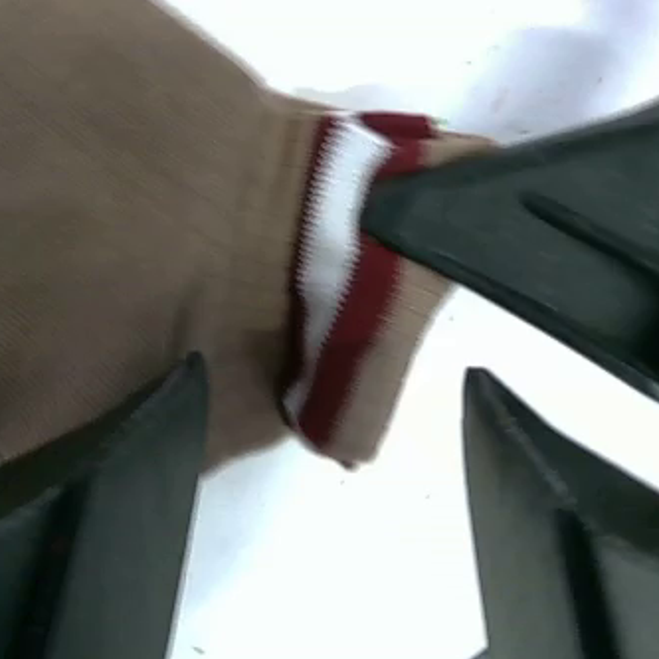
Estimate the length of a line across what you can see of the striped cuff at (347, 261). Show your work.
True size ≈ 7.9 cm
Opposite edges: (309, 440), (379, 113)
Size in pixels = √((379 - 309)² + (440 - 113)²) = 334 px
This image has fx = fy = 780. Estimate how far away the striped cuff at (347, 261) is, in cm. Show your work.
Distance = focal length × true size / size in pixels = 780 × 7.9 / 334 = 18.4 cm
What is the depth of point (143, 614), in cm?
10.8
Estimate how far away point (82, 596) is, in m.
0.085
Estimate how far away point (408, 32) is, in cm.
20.2
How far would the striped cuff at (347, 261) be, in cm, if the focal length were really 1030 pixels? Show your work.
Distance = focal length × true size / size in pixels = 1030 × 7.9 / 334 = 24.4 cm
